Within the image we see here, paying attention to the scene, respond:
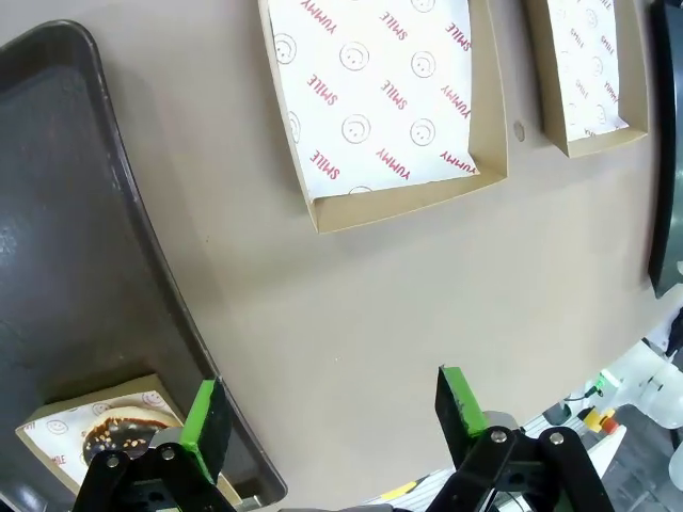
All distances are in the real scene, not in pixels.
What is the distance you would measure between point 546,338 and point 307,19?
1.184 ft

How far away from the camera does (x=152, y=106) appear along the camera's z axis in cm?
18.2

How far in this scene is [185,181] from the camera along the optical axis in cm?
20.4

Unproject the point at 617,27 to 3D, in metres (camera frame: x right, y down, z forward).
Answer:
(0.257, -0.218, 0.243)

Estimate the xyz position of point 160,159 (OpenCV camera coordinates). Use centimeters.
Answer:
(-10.0, -5.7, 19.5)

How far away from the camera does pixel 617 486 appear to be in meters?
2.271

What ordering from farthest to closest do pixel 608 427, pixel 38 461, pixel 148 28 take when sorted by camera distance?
pixel 608 427 > pixel 38 461 > pixel 148 28

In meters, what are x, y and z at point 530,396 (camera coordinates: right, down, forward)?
(0.220, 0.157, 0.392)

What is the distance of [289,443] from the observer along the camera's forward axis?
304 mm

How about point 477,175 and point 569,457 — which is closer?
point 569,457

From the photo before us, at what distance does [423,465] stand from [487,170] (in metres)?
0.317

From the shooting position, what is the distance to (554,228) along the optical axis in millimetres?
302

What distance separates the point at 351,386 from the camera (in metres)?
0.297

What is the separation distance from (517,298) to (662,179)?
25.2 centimetres

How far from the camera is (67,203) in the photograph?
7.15 inches

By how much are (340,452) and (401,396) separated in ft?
0.263

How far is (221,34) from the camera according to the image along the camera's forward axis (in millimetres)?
179

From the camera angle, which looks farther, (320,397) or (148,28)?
(320,397)

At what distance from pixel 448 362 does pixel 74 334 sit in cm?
29.5

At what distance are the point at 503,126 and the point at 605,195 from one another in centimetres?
18.4

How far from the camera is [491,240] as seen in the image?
11.17 inches

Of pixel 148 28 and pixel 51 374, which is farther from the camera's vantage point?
pixel 51 374

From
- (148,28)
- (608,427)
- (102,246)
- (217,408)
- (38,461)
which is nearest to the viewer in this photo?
(217,408)
